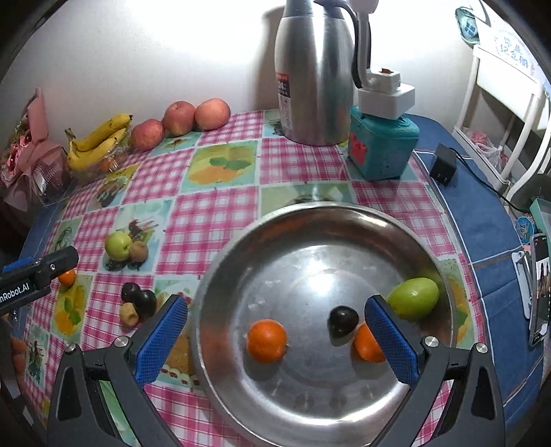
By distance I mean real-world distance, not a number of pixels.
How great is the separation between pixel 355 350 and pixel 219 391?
12.0cm

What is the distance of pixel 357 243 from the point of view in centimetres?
21.0

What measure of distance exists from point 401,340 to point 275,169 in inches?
10.53

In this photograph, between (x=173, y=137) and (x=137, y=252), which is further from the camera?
(x=173, y=137)

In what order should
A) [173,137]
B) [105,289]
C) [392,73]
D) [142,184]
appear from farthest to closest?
1. [173,137]
2. [142,184]
3. [105,289]
4. [392,73]

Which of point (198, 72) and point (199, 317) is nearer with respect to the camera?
point (199, 317)

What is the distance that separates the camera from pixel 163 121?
36.9 centimetres

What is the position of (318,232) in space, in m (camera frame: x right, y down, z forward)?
(0.045, -0.004, 0.216)

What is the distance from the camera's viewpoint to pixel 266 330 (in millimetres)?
148

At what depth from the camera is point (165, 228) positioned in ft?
0.832

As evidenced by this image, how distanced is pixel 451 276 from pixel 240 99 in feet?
1.625

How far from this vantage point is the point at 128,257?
0.221 metres

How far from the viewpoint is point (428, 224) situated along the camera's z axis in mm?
218

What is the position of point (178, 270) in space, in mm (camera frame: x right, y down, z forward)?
(-109, 39, 219)

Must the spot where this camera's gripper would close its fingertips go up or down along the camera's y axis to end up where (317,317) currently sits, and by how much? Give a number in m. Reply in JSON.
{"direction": "down", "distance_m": 0.037}

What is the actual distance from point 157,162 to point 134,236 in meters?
0.168

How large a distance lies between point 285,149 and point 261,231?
178 mm

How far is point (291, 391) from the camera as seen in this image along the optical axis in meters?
0.145

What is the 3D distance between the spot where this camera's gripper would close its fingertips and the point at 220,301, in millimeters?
74

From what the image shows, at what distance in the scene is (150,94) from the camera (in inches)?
13.58

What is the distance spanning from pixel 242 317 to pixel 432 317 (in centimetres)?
18.3

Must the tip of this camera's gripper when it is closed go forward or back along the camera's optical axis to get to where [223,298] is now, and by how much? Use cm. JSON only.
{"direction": "forward", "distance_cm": 5.2}

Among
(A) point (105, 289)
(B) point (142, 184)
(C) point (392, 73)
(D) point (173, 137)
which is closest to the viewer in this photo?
(C) point (392, 73)

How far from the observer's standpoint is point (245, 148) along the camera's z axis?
324 mm

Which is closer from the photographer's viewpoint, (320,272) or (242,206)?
(320,272)

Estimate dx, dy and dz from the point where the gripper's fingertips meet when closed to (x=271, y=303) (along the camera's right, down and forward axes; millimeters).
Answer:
(-4, 26, 63)

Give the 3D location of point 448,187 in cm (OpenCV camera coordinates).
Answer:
(28.1, -7.9, 24.8)
